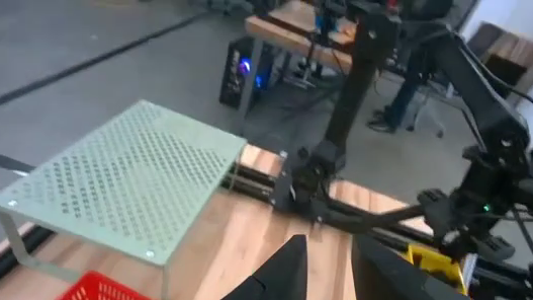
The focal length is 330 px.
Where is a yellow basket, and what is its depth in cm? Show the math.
Pixel: (427, 258)
Edges: (409, 247), (462, 279)
Span in the image = sqrt((462 - 409)**2 + (279 - 247)**2) = 62 px
Real span ~ 12.1 cm
Depth = focal length * real span / span in the image = 330 * 12.1 / 62 = 64.4 cm
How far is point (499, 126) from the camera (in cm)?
46.3
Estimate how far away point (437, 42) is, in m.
0.467
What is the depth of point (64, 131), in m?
1.846
